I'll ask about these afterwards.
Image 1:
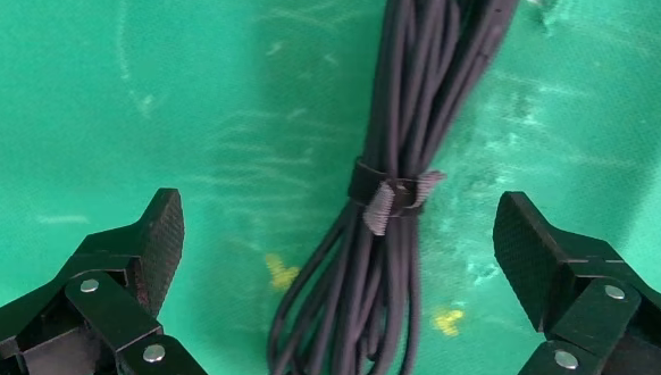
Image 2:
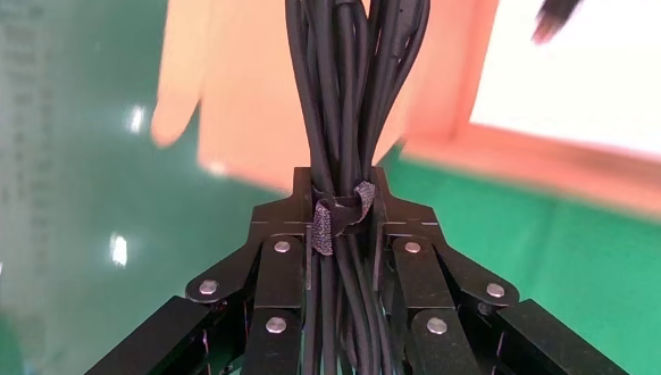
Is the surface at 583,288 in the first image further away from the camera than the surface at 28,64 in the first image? No.
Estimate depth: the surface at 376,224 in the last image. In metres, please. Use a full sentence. The surface at 376,224 in the last image sits 0.140 m from the camera.
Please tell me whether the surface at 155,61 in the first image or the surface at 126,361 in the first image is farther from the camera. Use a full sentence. As for the surface at 155,61 in the first image and the surface at 126,361 in the first image, the farther away is the surface at 155,61 in the first image.
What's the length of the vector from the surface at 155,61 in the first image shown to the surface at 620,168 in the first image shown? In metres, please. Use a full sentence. The surface at 155,61 in the first image shown and the surface at 620,168 in the first image shown sit about 0.160 m from each other.
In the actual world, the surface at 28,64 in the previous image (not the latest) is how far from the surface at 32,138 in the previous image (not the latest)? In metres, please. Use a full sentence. Between the surface at 28,64 in the previous image (not the latest) and the surface at 32,138 in the previous image (not the latest), the distance is 0.026 m.
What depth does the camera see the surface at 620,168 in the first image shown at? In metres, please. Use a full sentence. The estimated depth of the surface at 620,168 in the first image shown from the camera is 0.168 m.
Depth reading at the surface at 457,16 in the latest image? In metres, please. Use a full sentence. The surface at 457,16 in the latest image has a depth from the camera of 0.271 m.
